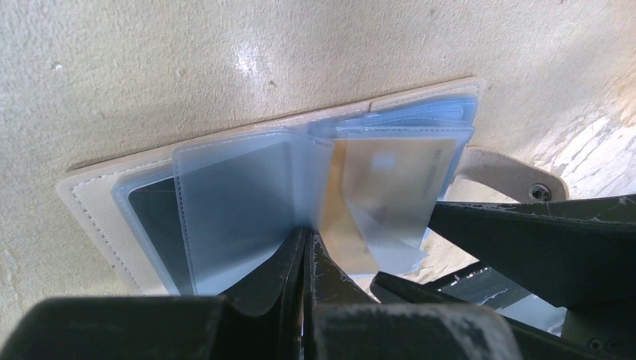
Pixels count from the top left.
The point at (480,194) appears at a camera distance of 20.8 cm.
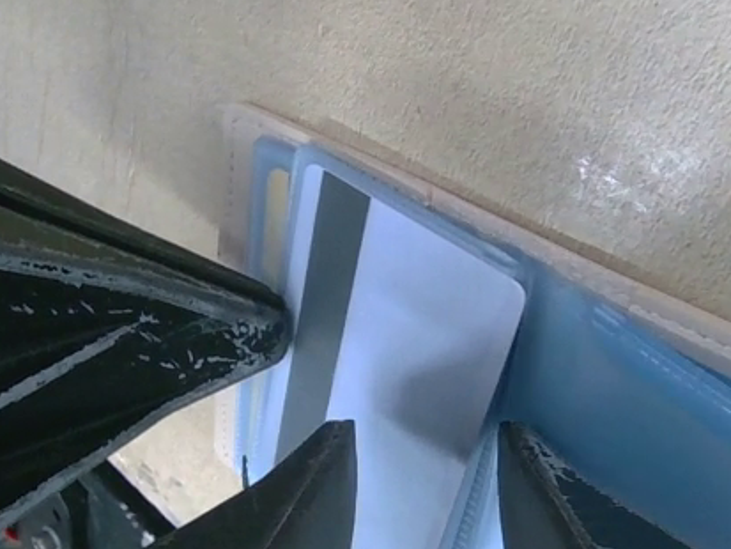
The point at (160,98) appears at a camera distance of 19.8 cm.
